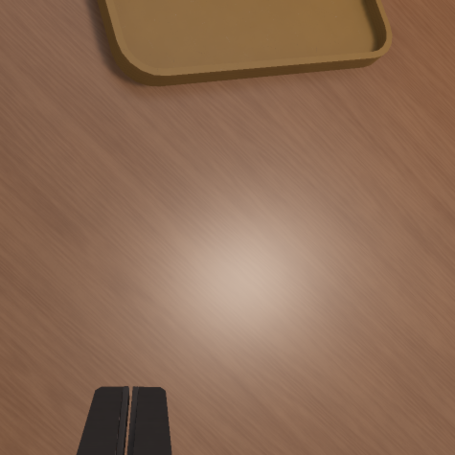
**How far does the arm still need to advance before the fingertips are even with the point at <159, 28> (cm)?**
Approx. 24.9 centimetres.

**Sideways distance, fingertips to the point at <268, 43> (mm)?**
67 millimetres right, more or less.

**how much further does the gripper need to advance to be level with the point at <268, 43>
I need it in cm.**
It's 27.0 centimetres.

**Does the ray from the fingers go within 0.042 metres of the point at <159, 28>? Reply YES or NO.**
YES

